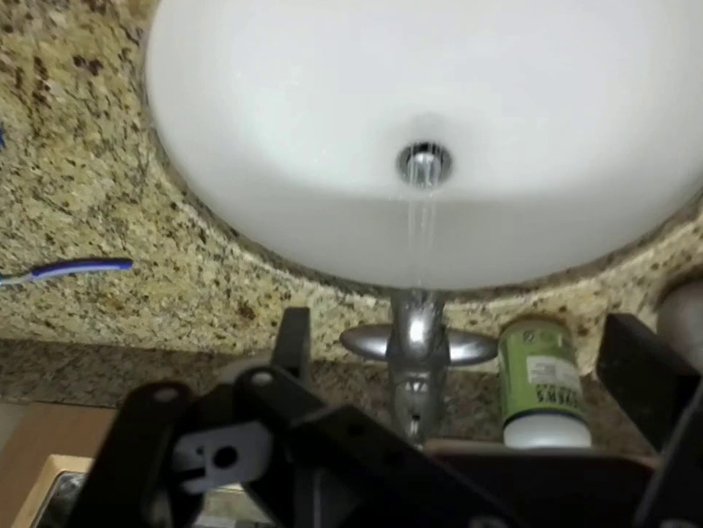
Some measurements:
lens-to-point at column 540, row 287 distance: 46.7 cm.
lens-to-point at column 554, row 367 distance: 44.2 cm.
lens-to-point at column 193, row 39 distance: 36.2 cm.
lens-to-point at column 127, row 436 distance: 9.5 cm.
lens-to-point at column 192, row 83 distance: 38.8 cm.
lens-to-point at column 439, row 332 distance: 42.6 cm.
